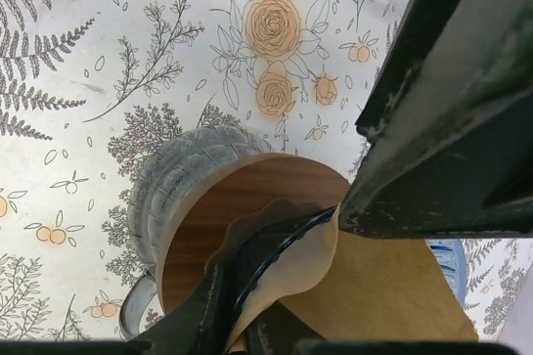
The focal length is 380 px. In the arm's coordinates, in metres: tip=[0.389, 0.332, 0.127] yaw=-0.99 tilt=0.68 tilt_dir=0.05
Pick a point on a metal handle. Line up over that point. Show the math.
Metal handle: pixel (140, 295)
Going straight down, the gripper lands at: (165, 209)
Gap right in the image ≈ -0.021 m
Gap up in the image ≈ -0.060 m
Image right, in the arm's axes = (cos(yaw), sin(yaw)) = (cos(-0.99), sin(-0.99)) = (0.549, -0.836)
Image up, in the arm's axes = (-sin(yaw), cos(yaw)) = (0.836, 0.549)
Move = gap right * image right + gap up * image up = -0.021 * (0.549, -0.836) + (-0.060) * (0.836, 0.549) = (-0.062, -0.015) m
New position = tip + move = (0.389, 0.332) + (-0.062, -0.015) = (0.327, 0.317) m
Distance to move = sqrt((-0.062)^2 + (-0.015)^2) = 0.064 m
Lined up to begin with (within 0.02 m)? 0.064 >= 0.02, so no
